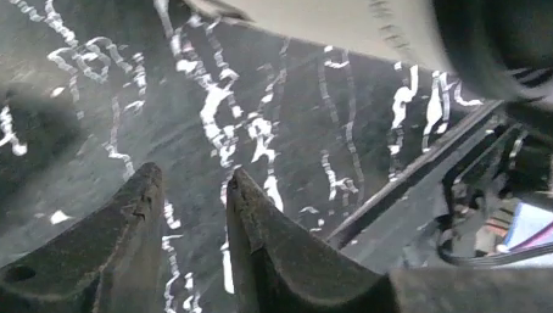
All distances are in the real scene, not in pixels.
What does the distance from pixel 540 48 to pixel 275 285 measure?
7.1 cm

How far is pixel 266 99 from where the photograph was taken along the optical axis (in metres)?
0.23

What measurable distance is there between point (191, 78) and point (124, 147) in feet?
0.12

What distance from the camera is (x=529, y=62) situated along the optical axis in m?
0.11

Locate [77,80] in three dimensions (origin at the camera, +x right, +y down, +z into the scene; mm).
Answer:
(-64, -24, 162)

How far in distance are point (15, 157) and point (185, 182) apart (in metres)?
0.07

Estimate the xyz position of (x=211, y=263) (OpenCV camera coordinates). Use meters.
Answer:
(-0.029, 0.047, 0.233)

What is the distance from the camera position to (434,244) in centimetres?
41.0

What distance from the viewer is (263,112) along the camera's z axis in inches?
9.10

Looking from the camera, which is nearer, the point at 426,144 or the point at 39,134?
the point at 39,134

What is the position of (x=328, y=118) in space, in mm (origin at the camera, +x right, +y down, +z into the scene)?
(25, -19, 268)

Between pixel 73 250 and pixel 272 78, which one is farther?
pixel 272 78

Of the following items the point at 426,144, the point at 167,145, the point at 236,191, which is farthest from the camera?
the point at 426,144

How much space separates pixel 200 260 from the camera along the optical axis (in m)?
0.23

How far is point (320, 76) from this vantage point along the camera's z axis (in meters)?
0.25

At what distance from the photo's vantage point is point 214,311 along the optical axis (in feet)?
0.80

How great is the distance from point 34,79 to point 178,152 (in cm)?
6.6

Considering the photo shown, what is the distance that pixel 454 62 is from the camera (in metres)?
0.11

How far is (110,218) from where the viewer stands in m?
0.10

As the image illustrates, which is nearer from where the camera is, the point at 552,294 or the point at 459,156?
the point at 552,294

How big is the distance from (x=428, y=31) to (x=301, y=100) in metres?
0.14

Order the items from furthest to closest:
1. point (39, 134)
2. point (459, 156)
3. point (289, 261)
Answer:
point (459, 156)
point (39, 134)
point (289, 261)

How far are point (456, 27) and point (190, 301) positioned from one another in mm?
169
